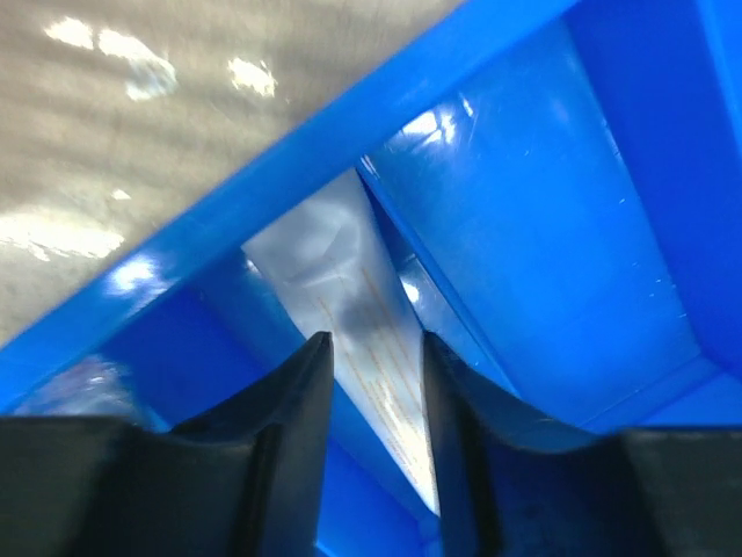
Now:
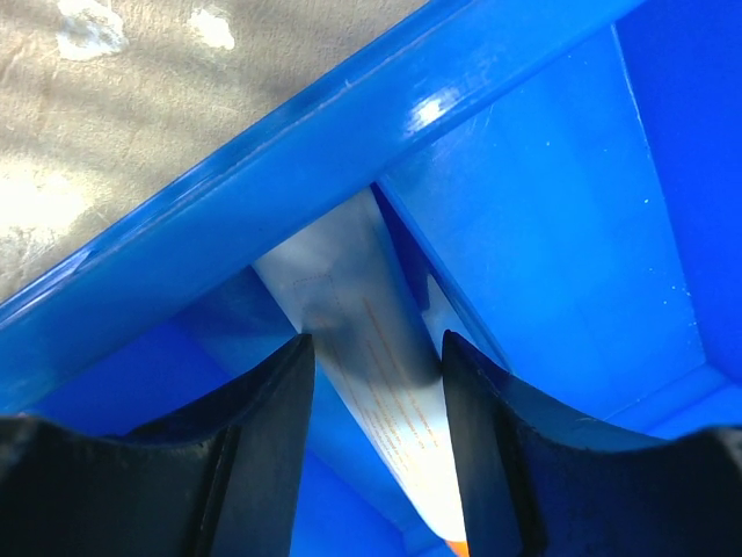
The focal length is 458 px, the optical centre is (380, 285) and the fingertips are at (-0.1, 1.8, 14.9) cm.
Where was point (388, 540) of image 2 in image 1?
[405, 529]
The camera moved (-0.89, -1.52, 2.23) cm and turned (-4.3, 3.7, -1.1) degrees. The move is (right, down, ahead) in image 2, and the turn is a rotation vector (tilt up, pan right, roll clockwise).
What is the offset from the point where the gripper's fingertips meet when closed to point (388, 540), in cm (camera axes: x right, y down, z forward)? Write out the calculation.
In image 1: (405, 529)
Lens distortion: small
Corrected for the turn = (405, 529) rotated by (4.3, -3.7, 1.1) degrees = (371, 486)
Shift in y = 486 - 540 = -54 px
Pixels from centre = 486 - 285 = 201 px
Depth = (focal length * move down - pixels from centre * move ahead) / shift = (458 * (-1.52) - 201 * 2.23) / (-54) = (-696.16 - 448.23) / (-54) = -1144.39 / (-54) = 21.2 cm
Right of the camera ≈ 0.4 cm
Down from the camera ≈ 12.0 cm
From the fingertips = (right, down, depth) - fingertips = (0.4, 12.0, 21.2) - (-0.1, 1.8, 14.9) = (0.5, 10.2, 6.3) cm
Between the fingers? no
